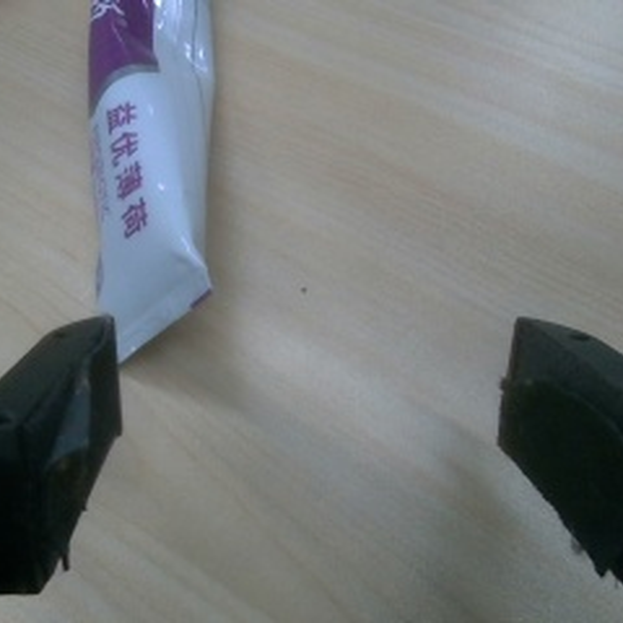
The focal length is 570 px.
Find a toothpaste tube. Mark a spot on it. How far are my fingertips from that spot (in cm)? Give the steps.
Where the fingertips would meet: at (303, 344), depth ≈ 11.2 cm
Toothpaste tube: at (151, 55), depth ≈ 15.3 cm
Forward = object depth - fingertip depth = 15.3 - 11.2 = 4.1 cm
Right of the fingertips ≈ -3.8 cm
Down from the fingertips ≈ -7.6 cm
Total distance = sqrt(forward^2 + right^2 + down^2) = sqrt(4.1^2 + (-3.8)^2 + (-7.6)^2) = 9.4 cm
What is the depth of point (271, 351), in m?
0.140
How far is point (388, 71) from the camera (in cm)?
17.8
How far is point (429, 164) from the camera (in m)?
0.160
